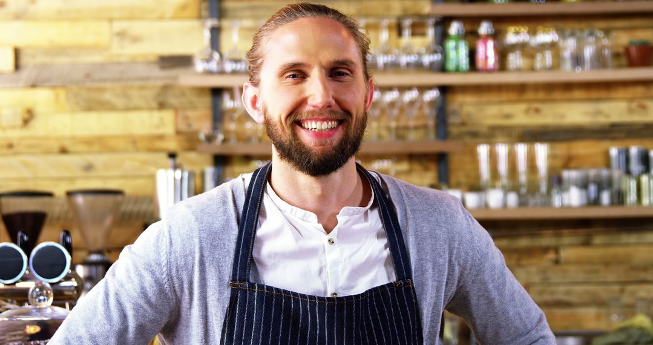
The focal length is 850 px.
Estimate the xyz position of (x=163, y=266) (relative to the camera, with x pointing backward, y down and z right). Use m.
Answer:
(-1.49, 0.16, -0.28)

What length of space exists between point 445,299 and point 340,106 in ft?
1.45

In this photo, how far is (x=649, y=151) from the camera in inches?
154

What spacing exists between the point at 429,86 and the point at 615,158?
917 mm

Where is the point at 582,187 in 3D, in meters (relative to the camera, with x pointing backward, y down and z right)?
(-3.89, 0.07, 1.17)

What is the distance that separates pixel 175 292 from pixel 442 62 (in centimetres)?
274

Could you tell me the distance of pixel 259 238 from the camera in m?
1.60

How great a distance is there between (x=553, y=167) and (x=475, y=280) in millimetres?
2577

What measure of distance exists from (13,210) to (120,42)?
1.02 metres

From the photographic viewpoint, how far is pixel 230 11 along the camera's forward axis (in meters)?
4.11

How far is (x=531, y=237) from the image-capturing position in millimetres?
4094

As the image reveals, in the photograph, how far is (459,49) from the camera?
3.96 metres

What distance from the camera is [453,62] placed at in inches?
156

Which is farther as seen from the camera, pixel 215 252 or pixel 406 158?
pixel 406 158

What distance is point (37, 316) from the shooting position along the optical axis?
161 cm

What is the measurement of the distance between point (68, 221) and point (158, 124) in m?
0.62

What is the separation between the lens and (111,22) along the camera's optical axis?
4.11 metres

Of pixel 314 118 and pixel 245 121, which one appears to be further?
pixel 245 121

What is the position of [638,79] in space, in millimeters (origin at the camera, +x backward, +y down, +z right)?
(-3952, -430, 1446)

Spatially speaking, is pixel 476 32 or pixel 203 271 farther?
pixel 476 32

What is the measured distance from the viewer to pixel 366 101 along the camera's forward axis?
66.3 inches
